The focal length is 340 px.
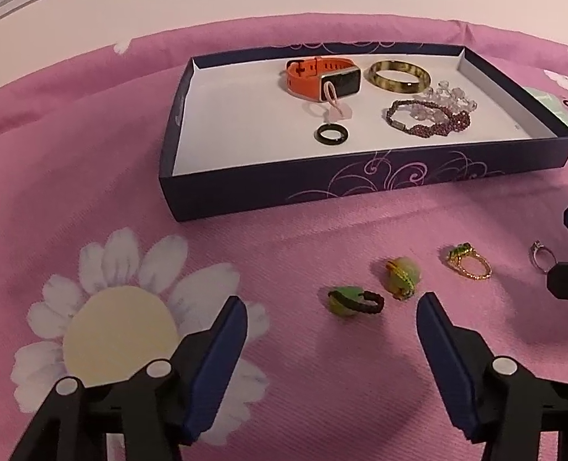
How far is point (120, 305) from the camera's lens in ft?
0.50

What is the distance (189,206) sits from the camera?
0.596 feet

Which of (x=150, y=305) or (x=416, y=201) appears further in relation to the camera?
(x=416, y=201)

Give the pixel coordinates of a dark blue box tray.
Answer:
(373,184)

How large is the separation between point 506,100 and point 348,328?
27.7 cm

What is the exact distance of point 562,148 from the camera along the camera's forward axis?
0.19 m

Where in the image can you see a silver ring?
(540, 256)

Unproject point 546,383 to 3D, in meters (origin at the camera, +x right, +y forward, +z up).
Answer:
(0.064, 0.060, -0.041)

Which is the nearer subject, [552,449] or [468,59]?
[552,449]

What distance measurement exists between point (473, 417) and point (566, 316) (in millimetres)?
125

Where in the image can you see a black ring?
(331, 133)

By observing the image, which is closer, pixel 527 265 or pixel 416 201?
pixel 527 265

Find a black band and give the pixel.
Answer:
[353,301]

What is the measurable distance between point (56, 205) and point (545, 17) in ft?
2.20

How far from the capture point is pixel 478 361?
0.07 metres

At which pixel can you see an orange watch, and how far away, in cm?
(322, 74), 25.0 cm

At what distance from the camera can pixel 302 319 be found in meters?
0.15

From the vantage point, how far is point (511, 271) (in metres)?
0.15

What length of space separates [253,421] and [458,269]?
12.1 cm

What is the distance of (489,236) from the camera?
168mm

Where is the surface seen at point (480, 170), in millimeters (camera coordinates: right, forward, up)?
(128, 194, 39)

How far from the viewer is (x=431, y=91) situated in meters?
0.26

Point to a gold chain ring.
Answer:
[467,262]
